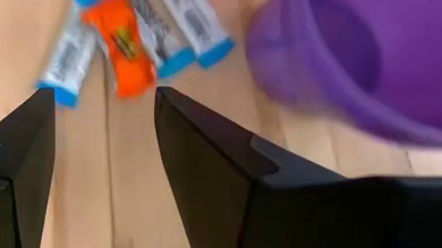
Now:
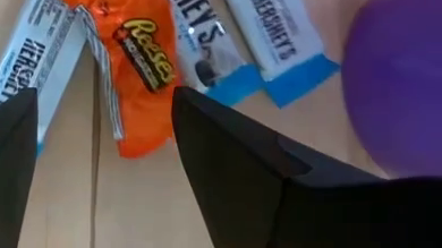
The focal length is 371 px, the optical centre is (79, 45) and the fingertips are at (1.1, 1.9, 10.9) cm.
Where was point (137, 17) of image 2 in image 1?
[121, 27]
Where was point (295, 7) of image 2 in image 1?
[208, 14]
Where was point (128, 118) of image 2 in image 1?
[120, 77]
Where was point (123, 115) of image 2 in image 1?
[117, 76]
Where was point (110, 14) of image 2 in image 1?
[106, 27]
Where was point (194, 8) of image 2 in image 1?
[153, 21]
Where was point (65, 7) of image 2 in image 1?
[84, 26]
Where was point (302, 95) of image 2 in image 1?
[217, 62]
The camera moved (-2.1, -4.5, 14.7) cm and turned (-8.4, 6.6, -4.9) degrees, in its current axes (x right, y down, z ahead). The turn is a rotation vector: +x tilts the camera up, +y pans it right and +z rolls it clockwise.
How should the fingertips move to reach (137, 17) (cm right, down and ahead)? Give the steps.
Same point in image 1: (121, 27)
Lens distortion: small
Corrected for the turn = (121, 27) rotated by (8.4, -6.6, 4.9) degrees = (82, -26)
Shift in x = 82 - 137 = -55 px
Pixels from centre = 82 - 79 = 3 px
Depth = (focal length * move right - pixels from centre * move ahead) / shift = (371 * (-2.1) - 3 * 14.7) / (-55) = (-779.1 - 44.1) / (-55) = -823.2 / (-55) = 15.0 cm
Right of the camera = (x - centre x) * depth / focal length = (137 - 79) * 15.0 / 371 = 2.3 cm
Down from the camera = (y - centre y) * depth / focal length = (17 - 45) * 15.0 / 371 = -1.1 cm
Offset = (right, down, depth) - fingertips = (2.3, -1.1, 15.0) - (1.1, 1.9, 10.9) = (1.2, -3.0, 4.1) cm
If I closed now, would that point be between the fingertips? no
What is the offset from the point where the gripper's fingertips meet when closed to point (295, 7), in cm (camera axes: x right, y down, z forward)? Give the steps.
Same point in image 1: (208, 14)
Lens distortion: small
Corrected for the turn = (208, 14) rotated by (8.4, -6.6, 4.9) degrees = (168, -31)
Shift in x = 168 - 295 = -127 px
Pixels from centre = 168 - 79 = 89 px
Depth = (focal length * move right - pixels from centre * move ahead) / shift = (371 * (-2.1) - 89 * 14.7) / (-127) = (-779.1 - 1308.3) / (-127) = -2087.4 / (-127) = 16.4 cm
Right of the camera = (x - centre x) * depth / focal length = (295 - 79) * 16.4 / 371 = 9.5 cm
Down from the camera = (y - centre y) * depth / focal length = (7 - 45) * 16.4 / 371 = -1.7 cm
Offset = (right, down, depth) - fingertips = (9.5, -1.7, 16.4) - (1.1, 1.9, 10.9) = (8.4, -3.6, 5.5) cm
If I closed now, would that point be between the fingertips? no
